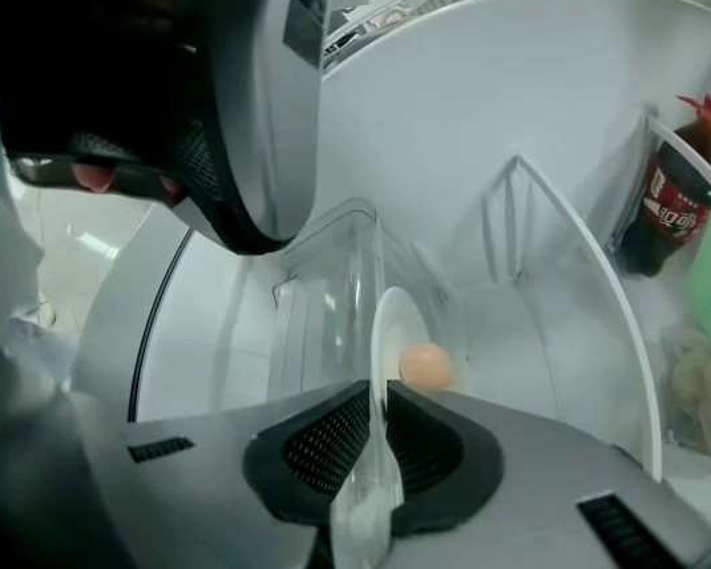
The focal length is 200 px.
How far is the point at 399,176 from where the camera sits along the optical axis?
0.189 metres

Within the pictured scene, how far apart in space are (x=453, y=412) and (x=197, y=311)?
0.224 meters

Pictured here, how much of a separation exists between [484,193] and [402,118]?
0.420ft

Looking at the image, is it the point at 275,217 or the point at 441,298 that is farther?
the point at 441,298

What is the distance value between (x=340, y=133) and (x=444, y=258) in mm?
235

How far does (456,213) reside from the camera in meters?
0.225

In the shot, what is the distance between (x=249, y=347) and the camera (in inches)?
8.23

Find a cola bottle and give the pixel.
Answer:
(667,212)

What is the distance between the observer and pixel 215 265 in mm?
205

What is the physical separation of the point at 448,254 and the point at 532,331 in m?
0.228

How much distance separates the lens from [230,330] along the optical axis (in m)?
0.198

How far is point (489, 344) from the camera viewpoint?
332 mm

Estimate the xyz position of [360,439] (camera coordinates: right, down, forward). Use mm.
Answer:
(1, 83, 92)

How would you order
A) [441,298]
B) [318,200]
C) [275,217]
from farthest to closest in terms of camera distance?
[441,298] → [318,200] → [275,217]

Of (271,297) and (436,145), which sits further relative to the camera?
(271,297)

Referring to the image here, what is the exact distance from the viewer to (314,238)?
25.3cm

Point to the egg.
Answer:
(425, 366)

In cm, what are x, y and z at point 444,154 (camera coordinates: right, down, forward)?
(8.4, -12.7, 16.4)

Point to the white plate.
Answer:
[391, 333]

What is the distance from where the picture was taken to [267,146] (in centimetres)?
4.7
